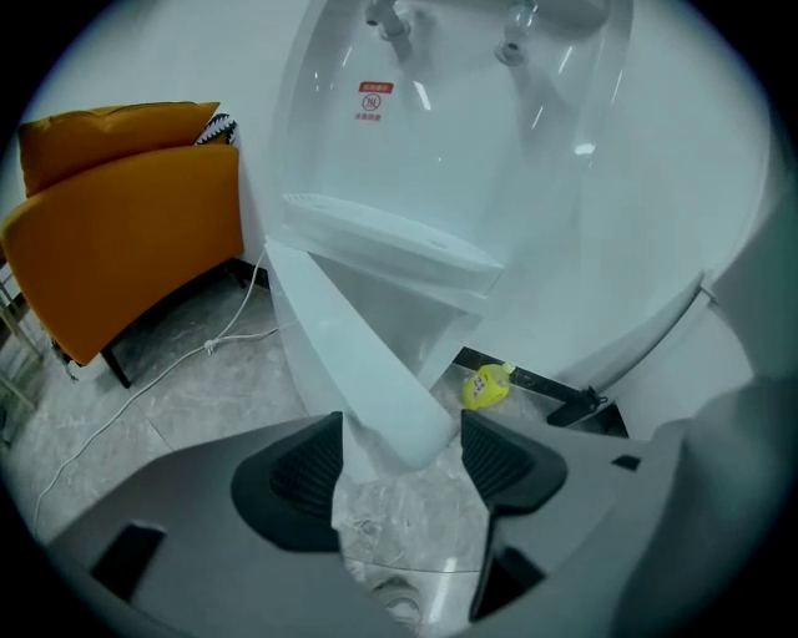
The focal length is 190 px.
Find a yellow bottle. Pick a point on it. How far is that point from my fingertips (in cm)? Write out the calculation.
Where the fingertips would meet: pixel (412, 406), depth ~ 11.0 cm
Yellow bottle: pixel (485, 386), depth ~ 48.5 cm
Forward = object depth - fingertip depth = 48.5 - 11.0 = 37.5 cm
Right of the fingertips ~ 23.3 cm
Down from the fingertips ~ 13.4 cm
Straight-line distance = sqrt(forward**2 + right**2 + down**2) = sqrt(37.5**2 + 23.3**2 + 13.4**2) = 46.1 cm
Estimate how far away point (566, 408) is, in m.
0.526
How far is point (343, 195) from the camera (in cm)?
17.8
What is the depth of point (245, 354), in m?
0.459
